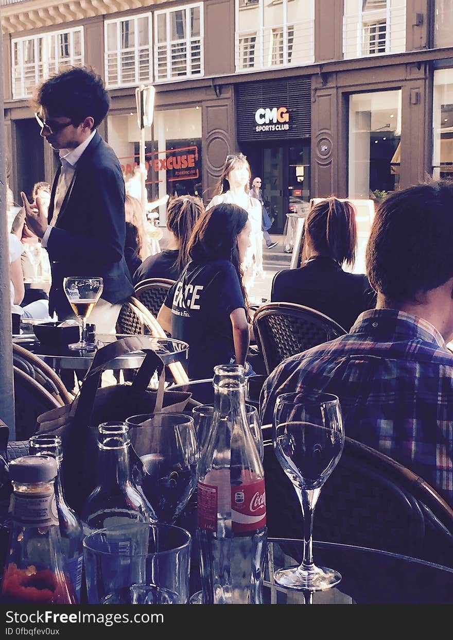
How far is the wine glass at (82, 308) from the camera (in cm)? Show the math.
Edge pixels: (83, 277), (83, 351)
Physical span ≈ 30.1 cm
Span in the image = 351 - 277 = 74 px
Focal length ≈ 840 px
Depth = focal length · physical span / span in the image = 840 · 30.1 / 74 = 341.7 cm
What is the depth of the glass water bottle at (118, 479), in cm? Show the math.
Edge pixels: (111, 423), (111, 528)
Physical span ≈ 13.8 cm
Span in the image = 528 - 423 = 105 px
Depth = focal length · physical span / span in the image = 840 · 13.8 / 105 = 110.4 cm
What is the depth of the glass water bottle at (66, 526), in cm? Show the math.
Edge pixels: (40, 434), (79, 601)
Physical span ≈ 20.6 cm
Span in the image = √((79 - 40)² + (601 - 434)²) = 171 px
Depth = focal length · physical span / span in the image = 840 · 20.6 / 171 = 101.2 cm
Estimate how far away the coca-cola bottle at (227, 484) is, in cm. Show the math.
Edge pixels: (231, 364), (231, 603)
Physical span ≈ 31.5 cm
Span in the image = 603 - 364 = 239 px
Depth = focal length · physical span / span in the image = 840 · 31.5 / 239 = 110.7 cm
